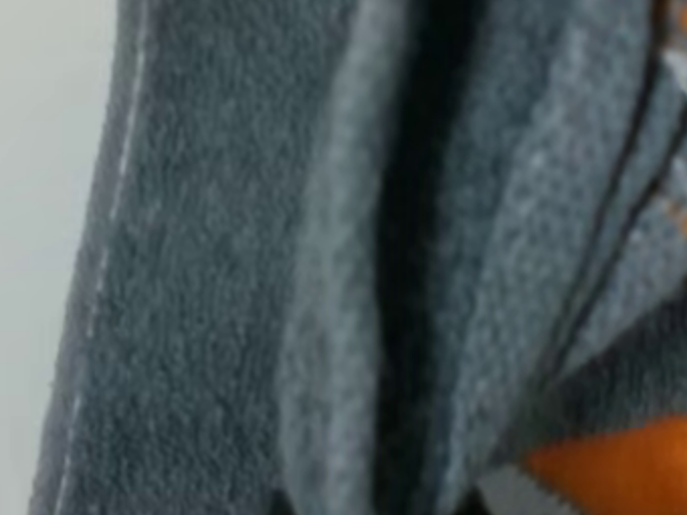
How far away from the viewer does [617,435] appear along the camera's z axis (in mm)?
194

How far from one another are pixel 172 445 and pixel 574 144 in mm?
121

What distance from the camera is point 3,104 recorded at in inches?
8.30

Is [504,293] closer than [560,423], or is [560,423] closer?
[504,293]

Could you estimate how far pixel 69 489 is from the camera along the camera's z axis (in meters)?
0.21

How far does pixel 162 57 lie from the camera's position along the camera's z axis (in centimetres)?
20.8

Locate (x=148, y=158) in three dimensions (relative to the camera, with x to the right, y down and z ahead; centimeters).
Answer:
(-3.3, -1.7, 21.0)

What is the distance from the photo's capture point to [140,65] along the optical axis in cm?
20.8

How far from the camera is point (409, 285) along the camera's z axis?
10.8cm

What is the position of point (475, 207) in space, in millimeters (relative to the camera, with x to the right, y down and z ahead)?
(12, -4, 108)

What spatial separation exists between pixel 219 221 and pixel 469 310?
0.11 meters

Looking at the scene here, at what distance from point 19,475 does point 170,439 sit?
3.5 cm

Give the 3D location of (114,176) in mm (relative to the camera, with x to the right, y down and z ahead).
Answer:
(-39, -14, 210)

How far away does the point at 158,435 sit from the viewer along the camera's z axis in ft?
0.69

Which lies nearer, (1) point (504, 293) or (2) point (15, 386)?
(1) point (504, 293)

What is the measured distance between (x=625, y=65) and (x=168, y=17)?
0.382ft

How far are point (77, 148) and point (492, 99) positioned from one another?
11.8cm

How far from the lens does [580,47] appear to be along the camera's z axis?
10.7cm

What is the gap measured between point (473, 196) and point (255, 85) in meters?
0.10

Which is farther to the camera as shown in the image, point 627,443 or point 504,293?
point 627,443

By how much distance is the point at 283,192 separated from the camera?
0.21 metres
